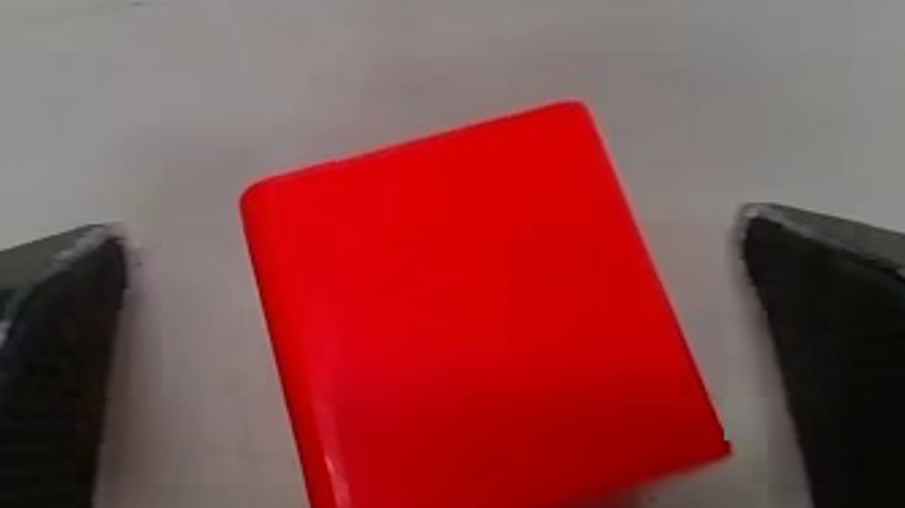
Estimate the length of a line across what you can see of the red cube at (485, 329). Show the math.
Actual span ≈ 3.1 cm
Endpoints: (284, 381), (660, 284)
Apparent span = sqrt((660 - 284)^2 + (381 - 284)^2) = 388 px
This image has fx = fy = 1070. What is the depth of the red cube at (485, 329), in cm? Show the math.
Depth = focal length * actual span / apparent span = 1070 * 3.1 / 388 = 8.5 cm
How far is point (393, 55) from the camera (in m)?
0.117
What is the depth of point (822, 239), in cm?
9.0
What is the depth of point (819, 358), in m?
0.089
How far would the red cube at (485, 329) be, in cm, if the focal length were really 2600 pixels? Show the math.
Depth = focal length * actual span / apparent span = 2600 * 3.1 / 388 = 20.8 cm
